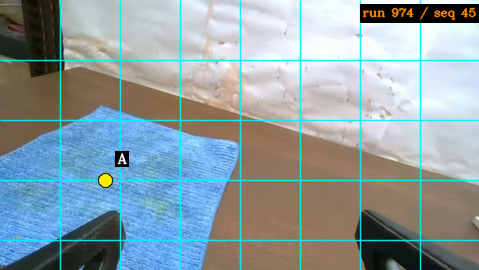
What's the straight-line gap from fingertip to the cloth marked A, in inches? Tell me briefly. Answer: approx 11.5in
